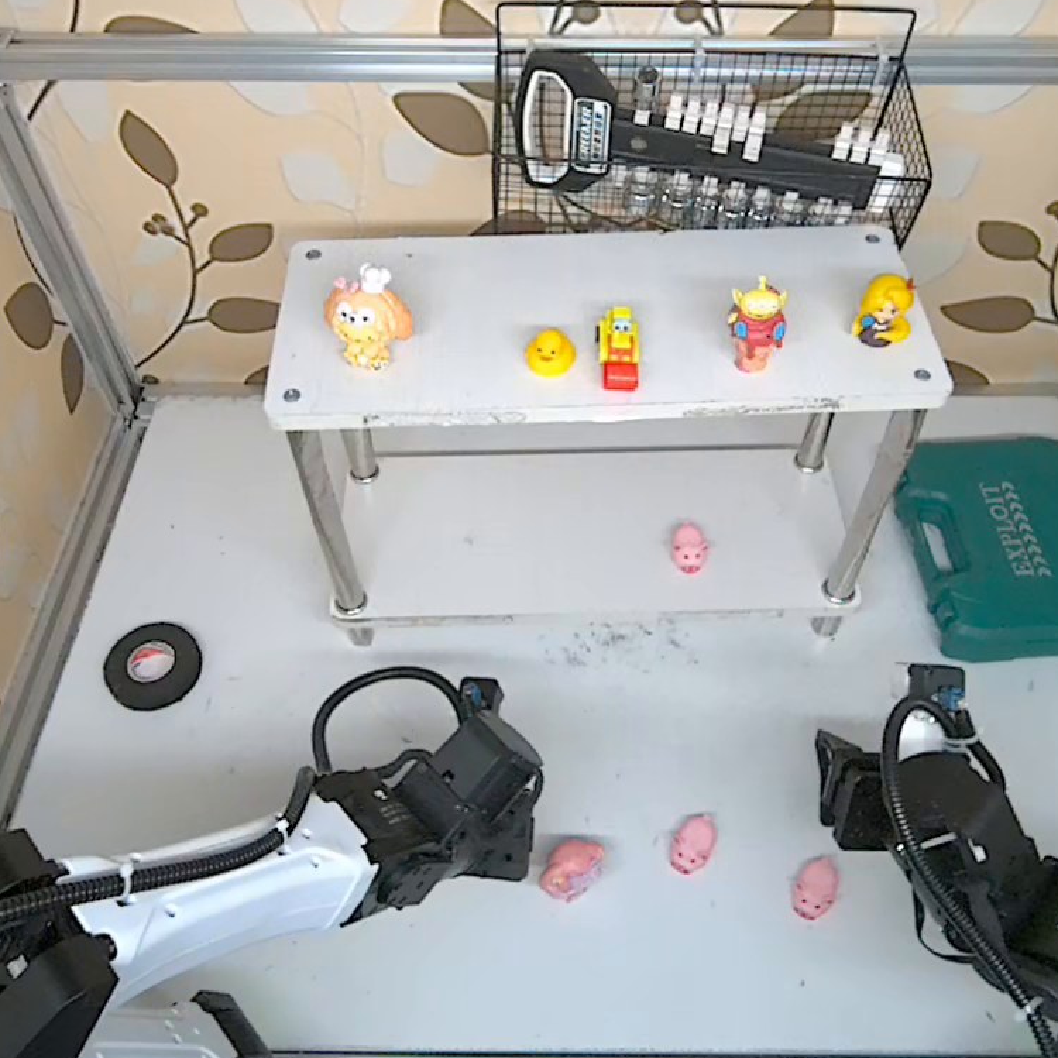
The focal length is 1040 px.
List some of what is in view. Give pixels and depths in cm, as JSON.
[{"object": "yellow bear toy", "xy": [883, 318], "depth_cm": 76.1}, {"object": "yellow rubber duck", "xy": [550, 351], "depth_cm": 73.9}, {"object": "pink pig toy", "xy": [689, 549], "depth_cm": 97.6}, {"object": "yellow red toy car", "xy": [618, 332], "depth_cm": 75.0}, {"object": "orange cat toy", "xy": [366, 320], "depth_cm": 72.2}, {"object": "alien figure toy", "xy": [758, 322], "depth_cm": 71.7}]
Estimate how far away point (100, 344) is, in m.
1.192
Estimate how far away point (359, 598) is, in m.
0.960
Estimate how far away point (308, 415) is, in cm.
73.7
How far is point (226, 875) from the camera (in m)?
0.519
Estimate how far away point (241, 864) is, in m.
0.526
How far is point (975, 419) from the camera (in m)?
1.207
